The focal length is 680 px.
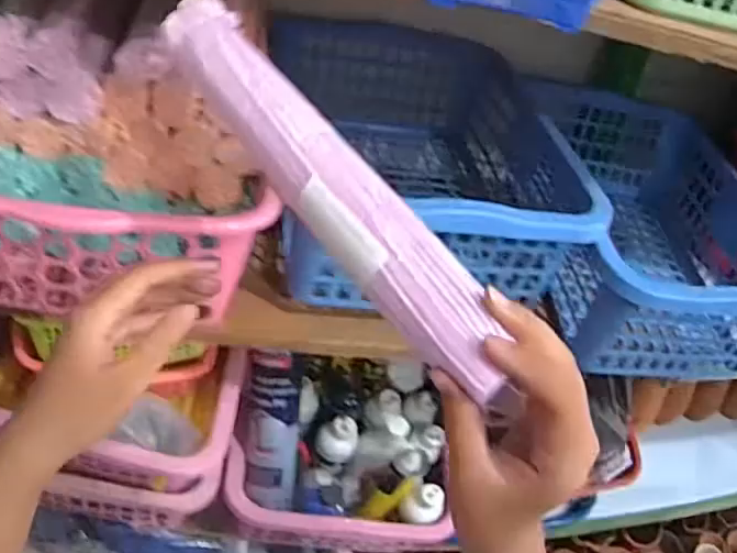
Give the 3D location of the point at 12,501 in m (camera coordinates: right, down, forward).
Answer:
(-0.191, 0.138, 0.332)

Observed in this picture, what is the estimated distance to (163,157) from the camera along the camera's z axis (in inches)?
21.90

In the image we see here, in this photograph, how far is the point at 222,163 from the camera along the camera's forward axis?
56.8 cm

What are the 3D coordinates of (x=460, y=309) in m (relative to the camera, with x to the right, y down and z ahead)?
(0.043, 0.016, 0.307)

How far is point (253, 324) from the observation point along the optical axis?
2.048 feet

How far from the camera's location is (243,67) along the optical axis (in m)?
0.367

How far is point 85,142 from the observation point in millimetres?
527

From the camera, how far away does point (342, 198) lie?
0.330 m

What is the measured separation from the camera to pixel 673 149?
35.67 inches

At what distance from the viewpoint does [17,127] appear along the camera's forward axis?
50.6 cm

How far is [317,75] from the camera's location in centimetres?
86.9
